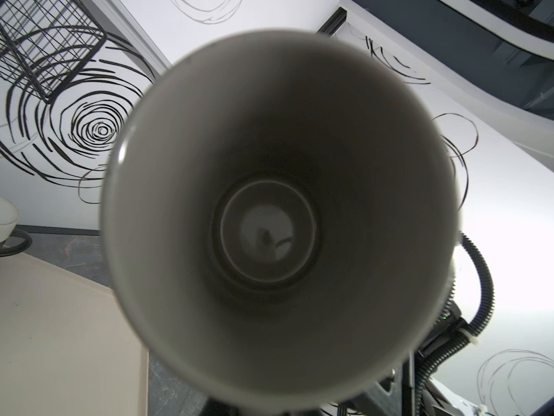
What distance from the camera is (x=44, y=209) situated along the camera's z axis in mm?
470

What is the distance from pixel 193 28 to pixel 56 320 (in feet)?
1.81

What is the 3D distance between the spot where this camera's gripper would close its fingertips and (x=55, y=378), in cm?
42.1

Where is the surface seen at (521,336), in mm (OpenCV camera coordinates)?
(570, 281, 579)

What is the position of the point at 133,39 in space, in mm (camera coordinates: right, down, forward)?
(-237, -258, 370)

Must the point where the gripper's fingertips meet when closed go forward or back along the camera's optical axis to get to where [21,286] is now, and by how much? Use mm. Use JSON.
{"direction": "forward", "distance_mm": 261}

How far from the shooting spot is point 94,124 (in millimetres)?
444

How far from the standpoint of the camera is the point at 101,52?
0.38m

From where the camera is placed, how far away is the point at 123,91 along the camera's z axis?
444 mm

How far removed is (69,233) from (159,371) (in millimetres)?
369

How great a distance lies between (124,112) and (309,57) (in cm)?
54.8

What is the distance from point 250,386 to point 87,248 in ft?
2.16

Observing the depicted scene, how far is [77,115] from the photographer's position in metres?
0.41

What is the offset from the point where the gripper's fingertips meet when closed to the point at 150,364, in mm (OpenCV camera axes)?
(-250, 243, 355)

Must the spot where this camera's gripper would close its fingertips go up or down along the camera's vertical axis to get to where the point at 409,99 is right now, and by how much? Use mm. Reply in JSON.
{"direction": "up", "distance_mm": 77}

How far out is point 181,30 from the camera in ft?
1.43

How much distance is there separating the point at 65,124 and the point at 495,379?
3.465 ft

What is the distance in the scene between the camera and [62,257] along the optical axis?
0.46 m

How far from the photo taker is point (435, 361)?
0.23m

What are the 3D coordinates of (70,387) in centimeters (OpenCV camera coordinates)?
(-30.5, 24.7, 31.8)

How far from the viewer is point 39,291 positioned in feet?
1.22

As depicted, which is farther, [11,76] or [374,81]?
[11,76]

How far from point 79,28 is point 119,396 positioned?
549 mm

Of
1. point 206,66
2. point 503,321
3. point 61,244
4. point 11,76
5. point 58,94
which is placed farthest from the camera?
point 503,321

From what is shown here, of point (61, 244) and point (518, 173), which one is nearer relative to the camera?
point (61, 244)

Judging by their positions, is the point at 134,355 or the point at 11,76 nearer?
the point at 11,76

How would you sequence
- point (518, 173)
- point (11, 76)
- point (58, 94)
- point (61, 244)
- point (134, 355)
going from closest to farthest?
point (11, 76)
point (58, 94)
point (134, 355)
point (61, 244)
point (518, 173)
